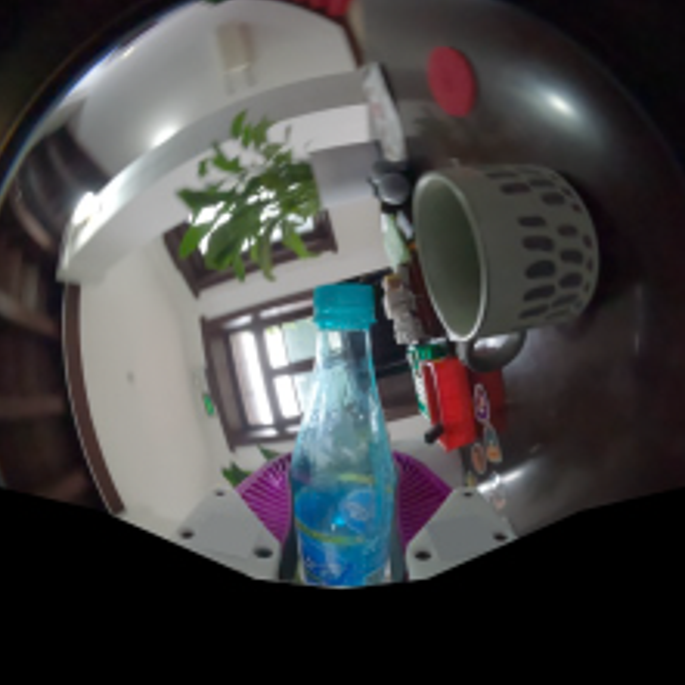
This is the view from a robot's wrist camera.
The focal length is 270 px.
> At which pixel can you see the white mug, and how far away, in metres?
(506, 252), 0.09 metres
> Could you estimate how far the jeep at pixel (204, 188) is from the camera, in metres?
jeep not found
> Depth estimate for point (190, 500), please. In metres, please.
around 2.66 metres
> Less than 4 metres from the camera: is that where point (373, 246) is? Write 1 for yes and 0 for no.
1
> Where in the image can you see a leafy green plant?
(252, 209)
